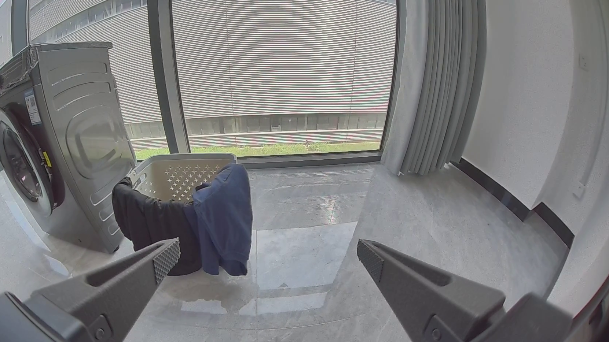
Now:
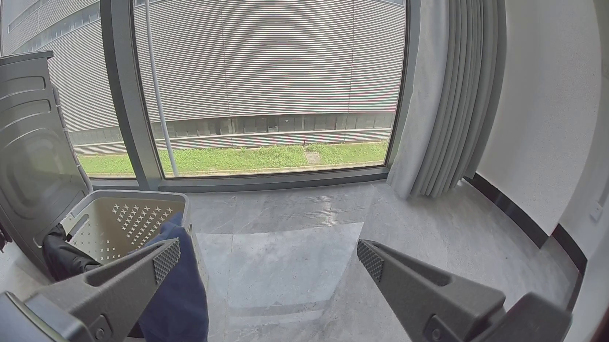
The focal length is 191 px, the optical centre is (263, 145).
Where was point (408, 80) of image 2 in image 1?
[397, 77]
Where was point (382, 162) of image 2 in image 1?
[377, 148]
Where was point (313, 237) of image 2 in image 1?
[321, 200]
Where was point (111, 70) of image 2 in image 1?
[156, 63]
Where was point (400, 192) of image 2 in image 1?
[392, 169]
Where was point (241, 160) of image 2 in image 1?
[259, 143]
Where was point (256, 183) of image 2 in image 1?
[272, 161]
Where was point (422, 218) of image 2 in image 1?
[410, 190]
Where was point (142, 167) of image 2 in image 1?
[176, 146]
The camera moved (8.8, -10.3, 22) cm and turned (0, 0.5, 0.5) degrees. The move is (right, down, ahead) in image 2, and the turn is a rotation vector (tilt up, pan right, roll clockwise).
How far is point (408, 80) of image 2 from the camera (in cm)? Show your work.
Same point in image 1: (397, 77)
Lens distortion: too large to triangulate
Depth by eye ≈ 87.5 cm
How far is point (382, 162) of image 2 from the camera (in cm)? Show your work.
Same point in image 1: (377, 148)
Lens distortion: too large to triangulate
Depth by eye ≈ 115.8 cm
